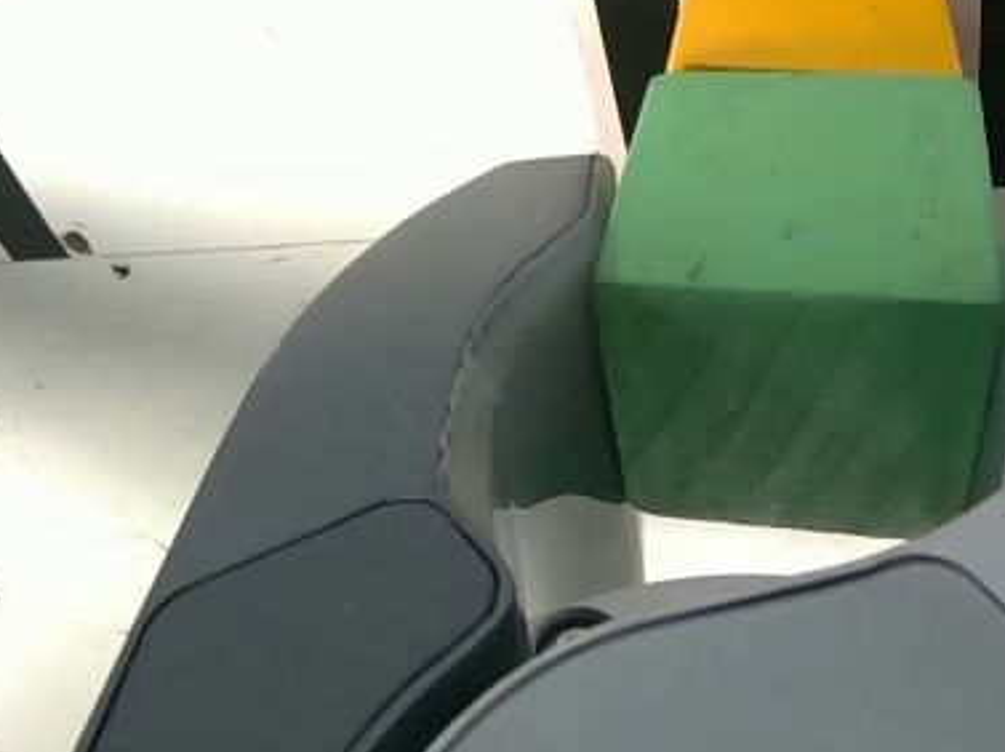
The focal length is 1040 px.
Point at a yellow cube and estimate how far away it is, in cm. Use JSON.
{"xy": [761, 9], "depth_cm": 15.5}
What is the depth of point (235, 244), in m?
0.284
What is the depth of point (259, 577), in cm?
7.1
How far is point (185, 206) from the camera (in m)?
0.279
